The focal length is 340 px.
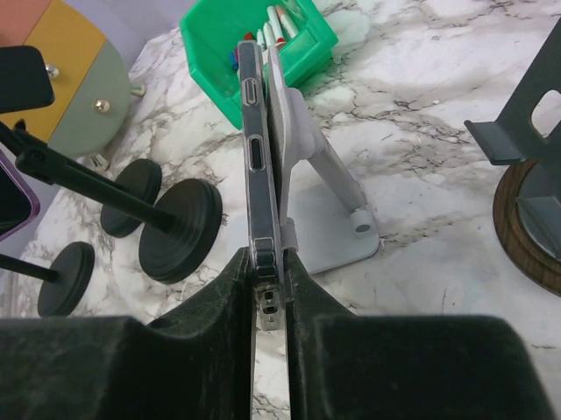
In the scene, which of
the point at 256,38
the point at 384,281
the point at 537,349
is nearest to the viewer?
the point at 537,349

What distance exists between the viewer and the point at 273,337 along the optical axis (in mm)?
237

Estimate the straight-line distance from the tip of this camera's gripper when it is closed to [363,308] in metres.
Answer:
0.088

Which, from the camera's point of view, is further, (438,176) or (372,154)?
(372,154)

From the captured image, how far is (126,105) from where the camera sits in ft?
1.894

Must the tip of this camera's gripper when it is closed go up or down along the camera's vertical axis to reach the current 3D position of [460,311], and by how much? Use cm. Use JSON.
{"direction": "down", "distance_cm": 3.2}

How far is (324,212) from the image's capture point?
25.4 cm

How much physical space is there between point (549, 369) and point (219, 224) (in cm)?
25.6

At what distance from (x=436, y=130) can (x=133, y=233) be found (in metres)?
0.356

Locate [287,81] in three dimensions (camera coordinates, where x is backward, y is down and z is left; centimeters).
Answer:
(-30.8, -11.7, -0.4)

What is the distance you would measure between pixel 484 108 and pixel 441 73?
48 millimetres

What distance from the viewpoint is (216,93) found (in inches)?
12.45

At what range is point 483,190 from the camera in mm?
193

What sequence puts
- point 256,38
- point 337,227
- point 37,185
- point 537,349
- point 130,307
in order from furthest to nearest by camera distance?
point 37,185 > point 256,38 > point 130,307 > point 337,227 > point 537,349

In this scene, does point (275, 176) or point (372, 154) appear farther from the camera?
point (372, 154)

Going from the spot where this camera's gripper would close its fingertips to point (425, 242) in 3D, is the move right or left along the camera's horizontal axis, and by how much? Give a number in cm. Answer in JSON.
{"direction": "right", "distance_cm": 9.0}

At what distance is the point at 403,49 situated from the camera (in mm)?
277

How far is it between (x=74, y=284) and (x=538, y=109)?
0.496 m

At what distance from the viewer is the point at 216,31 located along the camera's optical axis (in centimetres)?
41.2

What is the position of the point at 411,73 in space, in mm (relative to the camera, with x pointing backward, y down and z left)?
(-261, -107, -98)

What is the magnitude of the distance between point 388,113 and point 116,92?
1.576 feet

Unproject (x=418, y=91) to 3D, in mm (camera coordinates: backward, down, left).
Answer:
(-250, -89, -99)

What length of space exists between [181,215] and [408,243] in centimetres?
22.0

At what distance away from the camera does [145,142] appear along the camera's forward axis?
520mm

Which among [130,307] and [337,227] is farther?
[130,307]

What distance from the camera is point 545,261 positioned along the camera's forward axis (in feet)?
0.512

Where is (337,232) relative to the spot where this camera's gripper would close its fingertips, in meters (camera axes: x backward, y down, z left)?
(-0.091, -0.006, -0.043)
